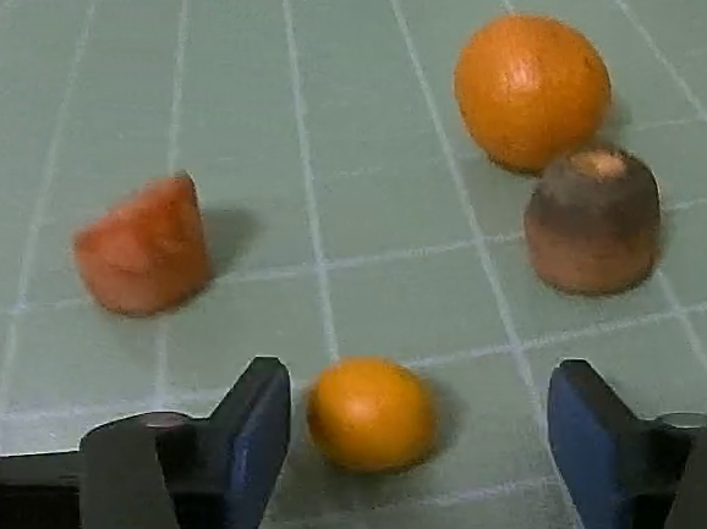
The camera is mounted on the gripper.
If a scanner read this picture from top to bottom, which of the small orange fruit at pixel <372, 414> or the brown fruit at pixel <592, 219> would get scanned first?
the brown fruit
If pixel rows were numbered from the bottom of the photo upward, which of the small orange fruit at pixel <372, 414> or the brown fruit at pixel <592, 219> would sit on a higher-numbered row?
the brown fruit
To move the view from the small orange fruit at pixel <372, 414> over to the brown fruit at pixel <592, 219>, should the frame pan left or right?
right
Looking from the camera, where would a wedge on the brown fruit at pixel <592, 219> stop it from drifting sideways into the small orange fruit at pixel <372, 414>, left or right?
left
